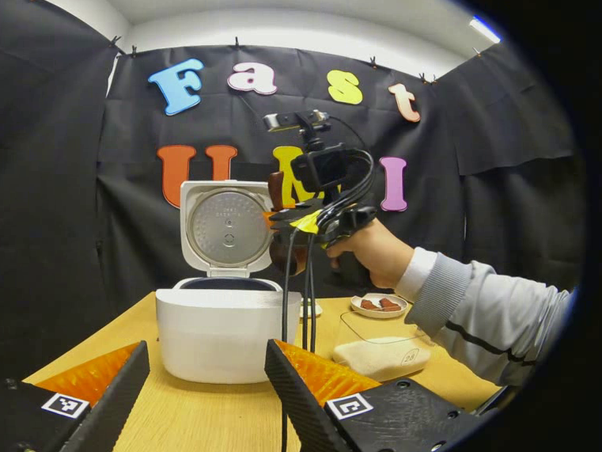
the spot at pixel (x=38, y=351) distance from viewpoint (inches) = 14.1
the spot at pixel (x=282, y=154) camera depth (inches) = 37.9
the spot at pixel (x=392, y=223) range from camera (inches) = 42.4
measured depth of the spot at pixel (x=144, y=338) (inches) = 16.1
